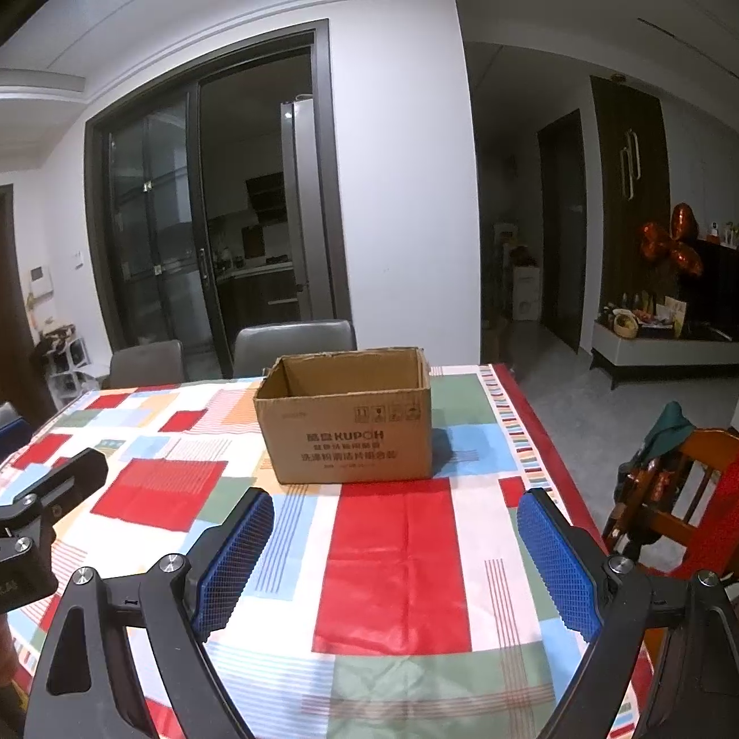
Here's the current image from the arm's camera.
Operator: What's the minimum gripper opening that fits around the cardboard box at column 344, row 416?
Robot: 23.0 centimeters
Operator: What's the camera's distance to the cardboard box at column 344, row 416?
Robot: 44.5 centimeters
